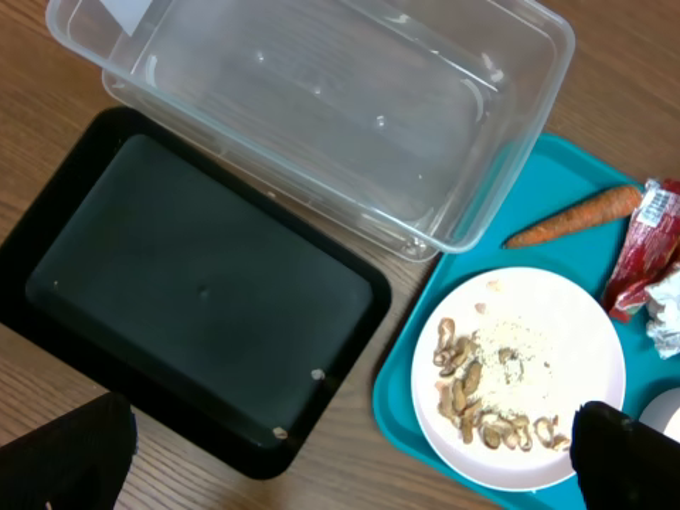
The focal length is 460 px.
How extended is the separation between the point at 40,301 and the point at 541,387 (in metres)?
0.424

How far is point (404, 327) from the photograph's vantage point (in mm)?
386

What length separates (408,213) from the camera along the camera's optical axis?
1.312ft

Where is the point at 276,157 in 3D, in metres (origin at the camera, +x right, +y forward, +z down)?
(-0.041, 0.301, -0.063)

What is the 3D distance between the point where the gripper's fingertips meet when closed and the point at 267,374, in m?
0.304

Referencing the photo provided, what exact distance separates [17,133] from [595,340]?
51.7 centimetres

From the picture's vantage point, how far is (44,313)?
0.378 metres

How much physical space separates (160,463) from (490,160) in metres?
0.373

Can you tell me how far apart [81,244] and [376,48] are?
300 millimetres

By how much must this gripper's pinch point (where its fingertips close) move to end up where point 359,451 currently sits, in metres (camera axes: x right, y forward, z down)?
(0.014, 0.295, 0.133)

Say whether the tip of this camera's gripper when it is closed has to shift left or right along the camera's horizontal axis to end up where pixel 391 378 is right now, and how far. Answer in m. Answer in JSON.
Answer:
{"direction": "right", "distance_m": 0.042}

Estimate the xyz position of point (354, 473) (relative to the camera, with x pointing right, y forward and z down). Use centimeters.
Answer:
(1.3, 38.9, 18.6)

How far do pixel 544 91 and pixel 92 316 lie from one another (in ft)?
1.270

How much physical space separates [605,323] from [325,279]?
243 mm

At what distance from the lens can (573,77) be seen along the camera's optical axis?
0.421m

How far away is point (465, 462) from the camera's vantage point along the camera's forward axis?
380mm

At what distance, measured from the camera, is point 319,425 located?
0.389 meters

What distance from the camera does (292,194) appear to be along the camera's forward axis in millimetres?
394

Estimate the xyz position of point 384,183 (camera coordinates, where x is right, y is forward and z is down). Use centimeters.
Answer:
(3.9, 40.0, -6.2)

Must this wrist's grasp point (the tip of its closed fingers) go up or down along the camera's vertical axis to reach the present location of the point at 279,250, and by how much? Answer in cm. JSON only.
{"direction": "up", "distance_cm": 3.8}

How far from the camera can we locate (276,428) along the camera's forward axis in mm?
383

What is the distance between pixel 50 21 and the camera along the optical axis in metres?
0.290
